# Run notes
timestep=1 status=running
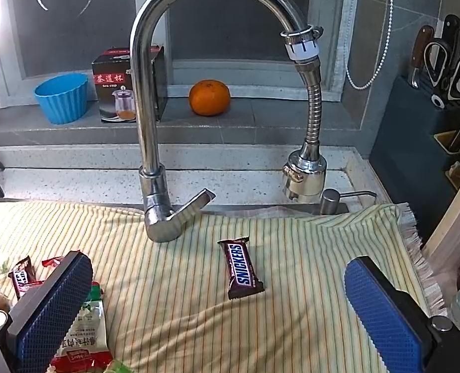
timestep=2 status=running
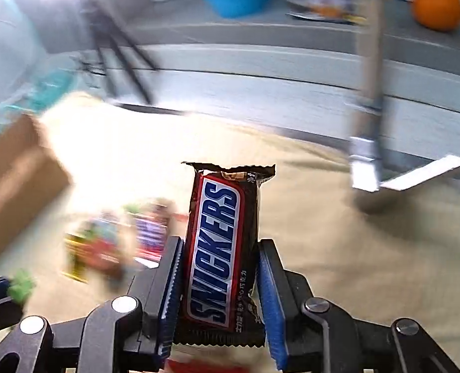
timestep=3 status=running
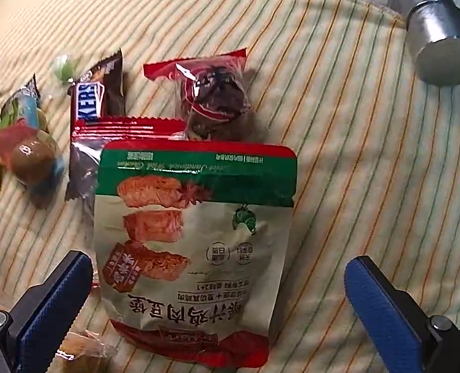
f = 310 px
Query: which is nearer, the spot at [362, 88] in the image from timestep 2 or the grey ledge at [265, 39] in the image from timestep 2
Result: The spot at [362, 88] in the image from timestep 2 is closer to the camera.
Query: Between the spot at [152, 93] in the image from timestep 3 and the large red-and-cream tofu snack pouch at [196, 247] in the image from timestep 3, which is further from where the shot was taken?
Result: It would be the spot at [152, 93] in the image from timestep 3.
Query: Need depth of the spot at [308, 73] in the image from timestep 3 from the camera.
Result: That's 15.5 cm.
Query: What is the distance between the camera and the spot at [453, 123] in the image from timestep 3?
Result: Looks like 13.5 cm.
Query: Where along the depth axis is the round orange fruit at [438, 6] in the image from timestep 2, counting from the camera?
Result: It's roughly 24.2 cm from the lens.
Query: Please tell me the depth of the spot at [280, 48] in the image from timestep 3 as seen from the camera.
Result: Approximately 16.2 cm.
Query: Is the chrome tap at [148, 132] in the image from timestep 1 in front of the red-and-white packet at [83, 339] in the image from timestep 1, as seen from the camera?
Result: No.
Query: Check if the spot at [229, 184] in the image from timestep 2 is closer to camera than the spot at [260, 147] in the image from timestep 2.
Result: Yes.
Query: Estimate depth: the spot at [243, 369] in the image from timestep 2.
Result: That's 20.0 cm.
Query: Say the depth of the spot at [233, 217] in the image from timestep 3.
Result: Around 11.3 cm.
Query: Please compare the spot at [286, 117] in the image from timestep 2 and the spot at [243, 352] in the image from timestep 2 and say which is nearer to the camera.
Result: The spot at [243, 352] in the image from timestep 2 is closest.
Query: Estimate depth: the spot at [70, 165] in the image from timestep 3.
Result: The camera is 13.2 cm from the spot at [70, 165] in the image from timestep 3.
